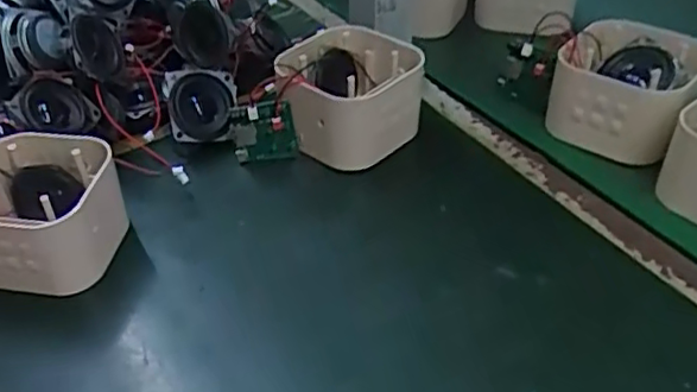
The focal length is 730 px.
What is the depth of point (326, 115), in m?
0.488
